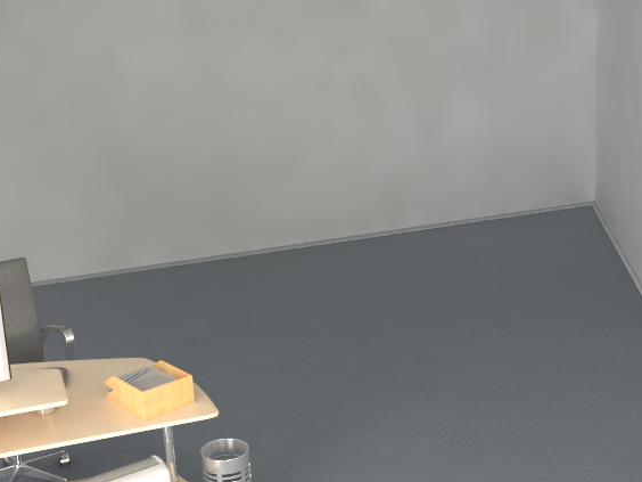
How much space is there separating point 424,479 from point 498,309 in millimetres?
2413

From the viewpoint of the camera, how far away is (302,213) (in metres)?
8.71

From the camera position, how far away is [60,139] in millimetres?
7868

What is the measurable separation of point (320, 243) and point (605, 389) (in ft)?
11.8

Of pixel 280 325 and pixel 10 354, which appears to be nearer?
pixel 10 354

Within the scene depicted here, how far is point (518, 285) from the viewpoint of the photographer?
7458 mm

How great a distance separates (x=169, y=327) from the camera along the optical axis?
22.8 feet

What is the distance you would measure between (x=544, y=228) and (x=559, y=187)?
2.48 ft

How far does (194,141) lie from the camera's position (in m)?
8.24

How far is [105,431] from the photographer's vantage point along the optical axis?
3.73 m

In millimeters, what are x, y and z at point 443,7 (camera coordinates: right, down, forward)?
(1049, -2008, 8710)

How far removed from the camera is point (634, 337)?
20.9ft

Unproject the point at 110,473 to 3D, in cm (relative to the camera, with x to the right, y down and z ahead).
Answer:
(-84, 93, 404)

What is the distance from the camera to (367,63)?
859cm

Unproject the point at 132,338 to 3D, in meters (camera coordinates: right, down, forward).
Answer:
(-1.27, 0.66, 6.76)

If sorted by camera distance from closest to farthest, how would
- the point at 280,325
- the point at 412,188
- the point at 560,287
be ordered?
1. the point at 280,325
2. the point at 560,287
3. the point at 412,188

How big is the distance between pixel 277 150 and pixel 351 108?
741 mm

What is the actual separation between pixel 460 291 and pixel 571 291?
78cm

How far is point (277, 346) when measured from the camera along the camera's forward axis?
650 cm

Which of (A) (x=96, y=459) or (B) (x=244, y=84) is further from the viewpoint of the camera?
(B) (x=244, y=84)

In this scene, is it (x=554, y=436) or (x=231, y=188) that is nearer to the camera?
(x=554, y=436)

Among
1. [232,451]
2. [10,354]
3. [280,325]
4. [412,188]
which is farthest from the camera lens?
[412,188]

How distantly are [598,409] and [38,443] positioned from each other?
3044mm
